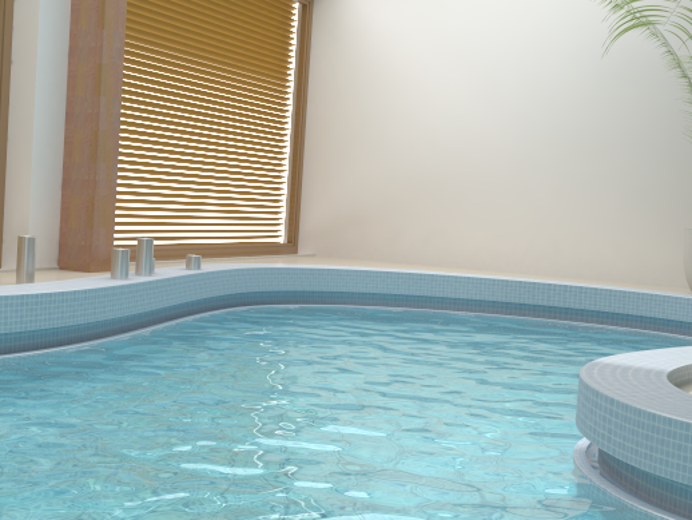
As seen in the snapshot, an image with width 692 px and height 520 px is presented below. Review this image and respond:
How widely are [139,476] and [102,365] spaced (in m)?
2.41

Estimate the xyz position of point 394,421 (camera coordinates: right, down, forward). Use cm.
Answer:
(22, 71, 521)

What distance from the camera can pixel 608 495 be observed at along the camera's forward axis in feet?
13.4

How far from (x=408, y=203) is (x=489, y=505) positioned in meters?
9.72

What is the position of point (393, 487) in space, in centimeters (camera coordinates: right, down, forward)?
(16, 77, 402)

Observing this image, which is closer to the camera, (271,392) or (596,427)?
(596,427)

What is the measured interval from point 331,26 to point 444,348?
22.0ft

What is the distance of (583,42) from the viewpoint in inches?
499

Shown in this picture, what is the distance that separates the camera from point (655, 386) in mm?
4416

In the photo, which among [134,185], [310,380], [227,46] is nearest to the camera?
[310,380]

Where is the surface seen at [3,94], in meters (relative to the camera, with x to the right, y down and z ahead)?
(-2.51, -1.21, 8.89)

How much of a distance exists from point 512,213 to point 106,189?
5.23m

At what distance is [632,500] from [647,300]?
6.25 m

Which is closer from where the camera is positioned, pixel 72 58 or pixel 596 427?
pixel 596 427

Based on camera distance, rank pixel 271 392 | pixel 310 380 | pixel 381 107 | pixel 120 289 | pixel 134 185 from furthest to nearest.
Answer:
pixel 381 107
pixel 134 185
pixel 120 289
pixel 310 380
pixel 271 392

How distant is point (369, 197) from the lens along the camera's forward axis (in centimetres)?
1363

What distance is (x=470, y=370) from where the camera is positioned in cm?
696

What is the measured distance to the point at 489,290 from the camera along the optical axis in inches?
418

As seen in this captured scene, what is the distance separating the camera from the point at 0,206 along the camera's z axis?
8.96m

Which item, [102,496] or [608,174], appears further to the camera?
[608,174]

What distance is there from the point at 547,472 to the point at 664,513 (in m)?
0.63

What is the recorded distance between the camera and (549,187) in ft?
42.1

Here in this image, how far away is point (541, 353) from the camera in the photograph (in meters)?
8.01
